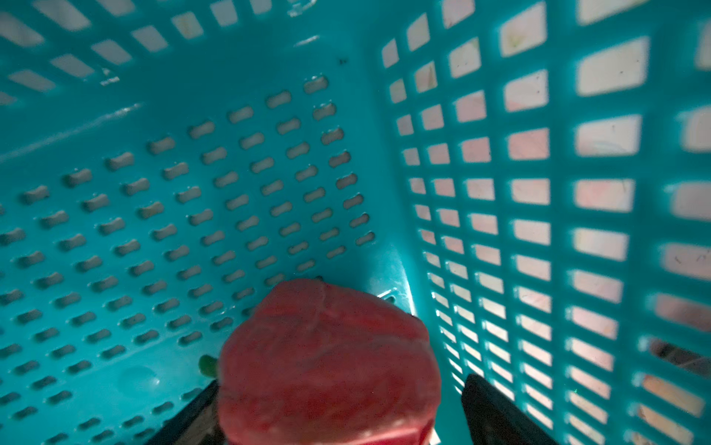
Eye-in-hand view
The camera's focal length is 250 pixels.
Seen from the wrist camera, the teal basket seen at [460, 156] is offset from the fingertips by 4 centimetres right.
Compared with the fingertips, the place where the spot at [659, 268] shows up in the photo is higher.
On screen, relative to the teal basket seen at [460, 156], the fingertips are lower.
